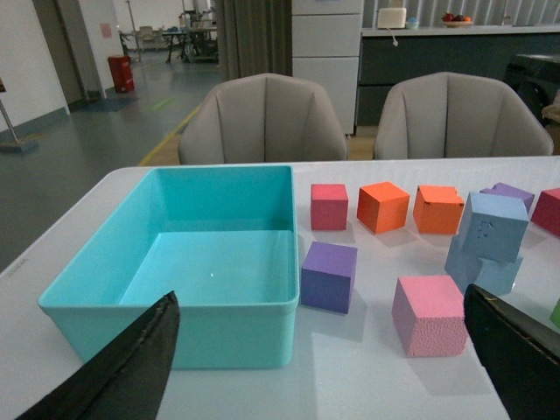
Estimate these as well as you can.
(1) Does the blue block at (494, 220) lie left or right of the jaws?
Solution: right
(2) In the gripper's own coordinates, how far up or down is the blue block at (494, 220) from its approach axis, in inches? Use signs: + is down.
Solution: 5.2
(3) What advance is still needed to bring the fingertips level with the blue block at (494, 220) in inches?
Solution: 10.2
